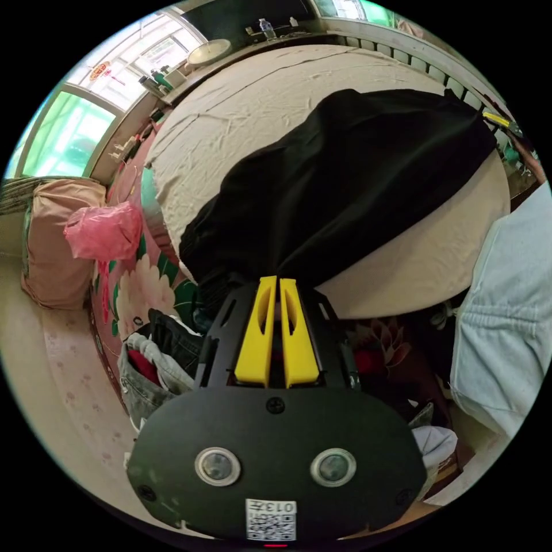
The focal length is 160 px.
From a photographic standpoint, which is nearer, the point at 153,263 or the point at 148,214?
the point at 148,214

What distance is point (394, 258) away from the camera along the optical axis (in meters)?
0.232

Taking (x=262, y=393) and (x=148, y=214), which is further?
(x=148, y=214)

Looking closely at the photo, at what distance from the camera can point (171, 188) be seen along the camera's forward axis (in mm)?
384

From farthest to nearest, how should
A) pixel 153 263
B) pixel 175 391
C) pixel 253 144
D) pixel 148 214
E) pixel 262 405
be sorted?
pixel 153 263 > pixel 148 214 > pixel 253 144 > pixel 175 391 > pixel 262 405

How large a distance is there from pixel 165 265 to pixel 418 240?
28.72 inches

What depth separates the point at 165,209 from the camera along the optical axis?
38.3cm

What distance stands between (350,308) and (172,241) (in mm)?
435

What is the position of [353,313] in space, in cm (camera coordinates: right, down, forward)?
(12.8, 5.7, 25.2)

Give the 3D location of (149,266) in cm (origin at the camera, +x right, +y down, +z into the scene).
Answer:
(-54.7, -5.5, 55.6)

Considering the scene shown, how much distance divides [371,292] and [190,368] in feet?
1.105

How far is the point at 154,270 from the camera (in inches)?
21.34

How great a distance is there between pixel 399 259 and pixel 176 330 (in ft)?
1.450

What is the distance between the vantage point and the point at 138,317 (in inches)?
24.17

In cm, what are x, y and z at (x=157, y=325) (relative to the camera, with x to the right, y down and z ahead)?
(-31.9, 12.2, 34.6)

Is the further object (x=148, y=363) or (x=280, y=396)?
(x=148, y=363)

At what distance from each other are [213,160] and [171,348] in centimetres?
46.3

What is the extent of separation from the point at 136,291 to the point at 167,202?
20.17 inches

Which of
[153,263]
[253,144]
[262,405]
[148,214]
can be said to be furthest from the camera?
[153,263]

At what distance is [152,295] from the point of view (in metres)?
0.553

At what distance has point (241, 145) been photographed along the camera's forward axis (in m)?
0.316

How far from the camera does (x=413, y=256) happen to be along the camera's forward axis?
220mm

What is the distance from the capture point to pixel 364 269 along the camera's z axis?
245 millimetres
